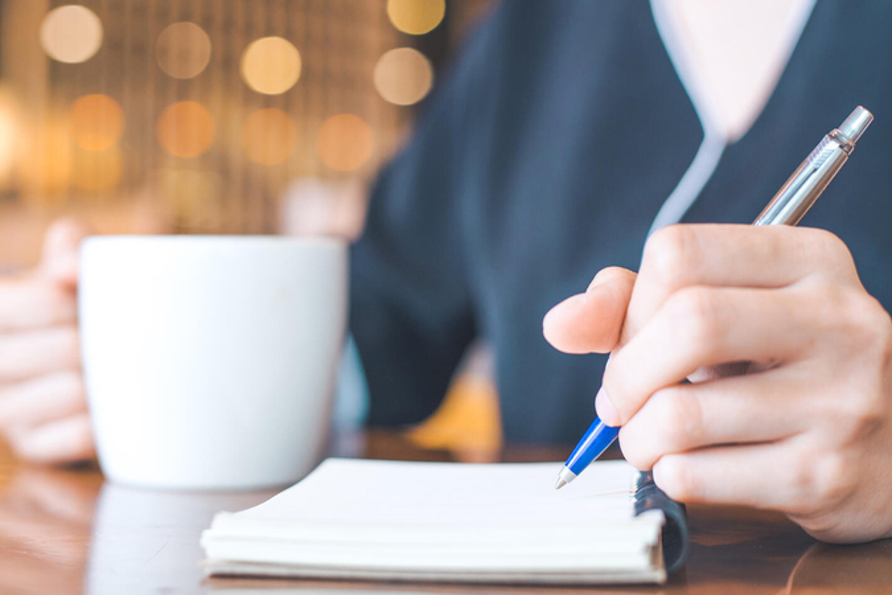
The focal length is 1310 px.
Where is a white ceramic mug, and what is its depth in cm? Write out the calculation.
Position in the image: (212, 357)
Opposite edges: (93, 413), (346, 291)
Span in pixels = √((346 - 93)² + (413 - 291)²) = 281 px
Physical span ≈ 9.4 cm
Depth = focal length × physical span / span in pixels = 1310 × 9.4 / 281 = 43.8 cm
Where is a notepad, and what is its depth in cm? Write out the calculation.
Position in the image: (456, 526)
Opposite edges: (202, 534), (682, 522)
Span in pixels = √((682 - 202)² + (534 - 522)²) = 480 px
Physical span ≈ 12.1 cm
Depth = focal length × physical span / span in pixels = 1310 × 12.1 / 480 = 33.0 cm
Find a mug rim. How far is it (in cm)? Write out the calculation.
Position in the image: (217, 239)
Opposite edges: (85, 239), (349, 242)
Span in pixels = √((349 - 85)² + (242 - 239)²) = 264 px
Physical span ≈ 8.6 cm
Depth = focal length × physical span / span in pixels = 1310 × 8.6 / 264 = 42.7 cm
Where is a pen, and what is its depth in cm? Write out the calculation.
Position in the image: (771, 214)
Opposite edges: (557, 487), (866, 111)
Span in pixels = √((866 - 557)² + (487 - 111)²) = 487 px
Physical span ≈ 13.6 cm
Depth = focal length × physical span / span in pixels = 1310 × 13.6 / 487 = 36.6 cm
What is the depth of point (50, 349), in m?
0.506
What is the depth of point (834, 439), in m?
0.348
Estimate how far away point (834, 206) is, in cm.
58.1
